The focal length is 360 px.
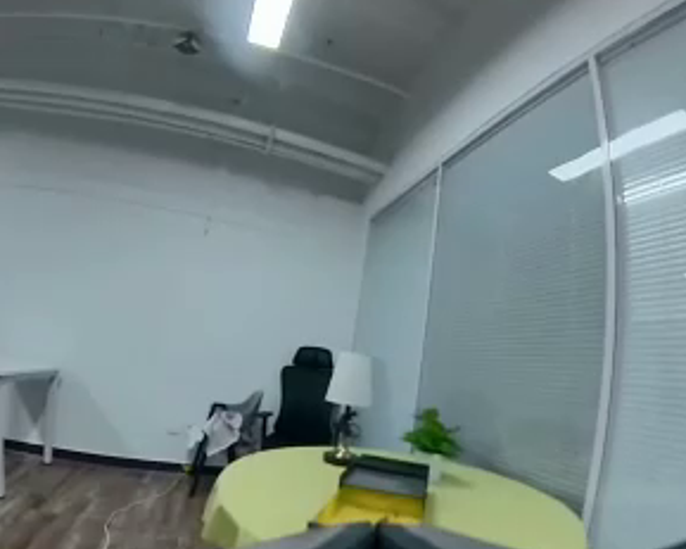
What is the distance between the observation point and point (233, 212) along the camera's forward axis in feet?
10.132

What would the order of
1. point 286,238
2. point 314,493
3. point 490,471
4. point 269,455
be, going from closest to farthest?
point 314,493
point 269,455
point 490,471
point 286,238

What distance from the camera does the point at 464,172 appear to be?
197.1 cm

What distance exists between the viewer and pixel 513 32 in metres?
1.745

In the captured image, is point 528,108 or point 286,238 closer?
point 528,108

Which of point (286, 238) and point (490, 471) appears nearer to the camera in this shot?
point (490, 471)

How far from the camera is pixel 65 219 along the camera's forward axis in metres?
2.601

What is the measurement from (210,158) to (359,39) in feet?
5.258

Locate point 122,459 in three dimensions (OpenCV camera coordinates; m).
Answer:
(-1.785, 1.393, 2.343)

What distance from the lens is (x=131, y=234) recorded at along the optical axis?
9.071 ft

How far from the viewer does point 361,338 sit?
9.193 feet

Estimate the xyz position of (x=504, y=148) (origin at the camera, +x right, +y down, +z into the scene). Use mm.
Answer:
(779, -641, 1668)

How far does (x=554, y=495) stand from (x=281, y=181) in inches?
122.44

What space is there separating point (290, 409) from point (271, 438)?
28.6 cm

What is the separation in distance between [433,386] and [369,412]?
77.1cm

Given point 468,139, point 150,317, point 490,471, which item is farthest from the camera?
point 150,317

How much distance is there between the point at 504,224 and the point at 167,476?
284.5 centimetres

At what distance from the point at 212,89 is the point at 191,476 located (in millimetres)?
3215

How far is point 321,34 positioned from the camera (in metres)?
2.814

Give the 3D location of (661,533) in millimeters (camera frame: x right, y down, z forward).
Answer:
(839, 636, 573)

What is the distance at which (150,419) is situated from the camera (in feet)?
8.226

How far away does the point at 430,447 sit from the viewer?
38.05 inches

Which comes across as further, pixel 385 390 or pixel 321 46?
pixel 321 46
